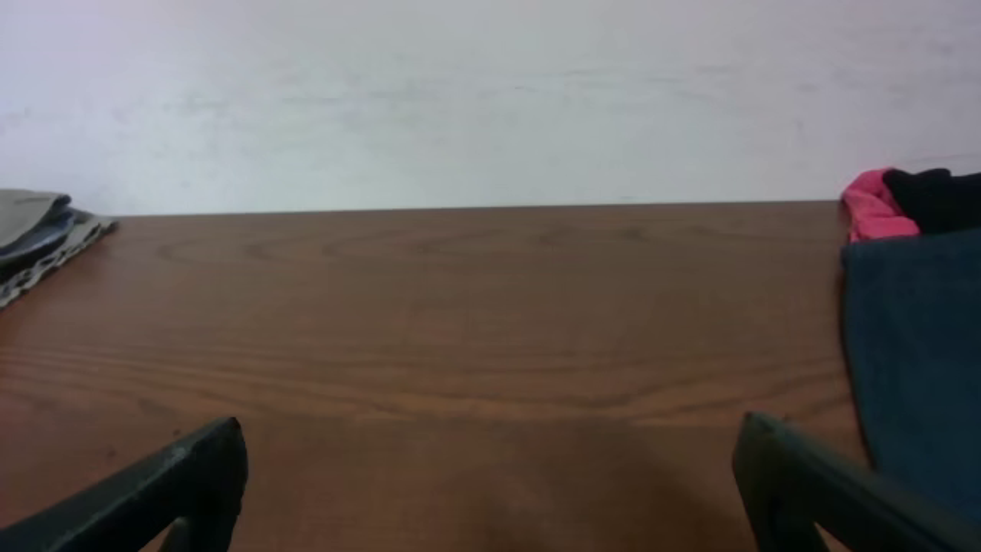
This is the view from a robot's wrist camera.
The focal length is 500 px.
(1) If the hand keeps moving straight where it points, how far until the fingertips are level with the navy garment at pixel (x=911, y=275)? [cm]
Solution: 27.2
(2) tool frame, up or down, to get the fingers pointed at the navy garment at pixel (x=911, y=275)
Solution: down
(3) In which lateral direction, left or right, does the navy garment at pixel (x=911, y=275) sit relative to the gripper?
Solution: right
